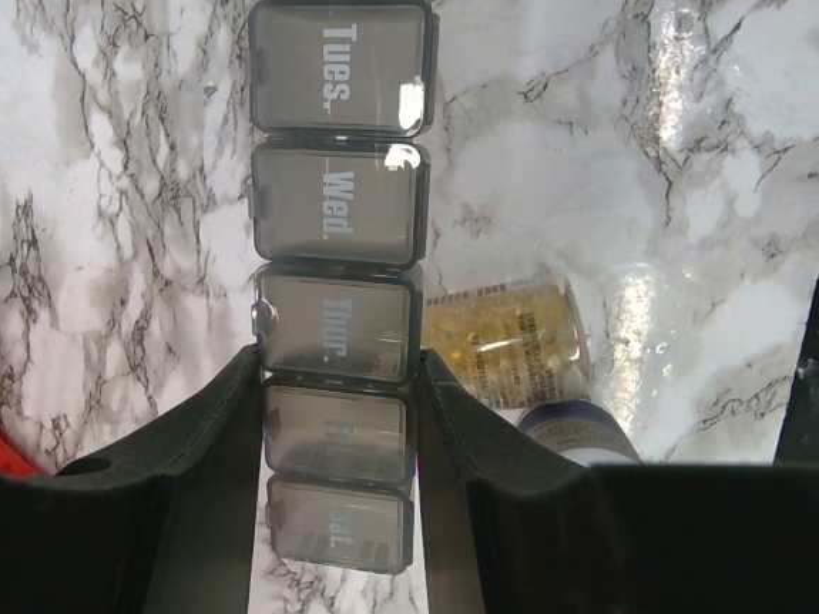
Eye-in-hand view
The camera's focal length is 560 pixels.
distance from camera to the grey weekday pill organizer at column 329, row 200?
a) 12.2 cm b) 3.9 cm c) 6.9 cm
a
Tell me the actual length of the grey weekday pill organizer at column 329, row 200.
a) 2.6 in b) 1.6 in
b
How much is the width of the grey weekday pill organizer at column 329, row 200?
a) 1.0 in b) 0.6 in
a
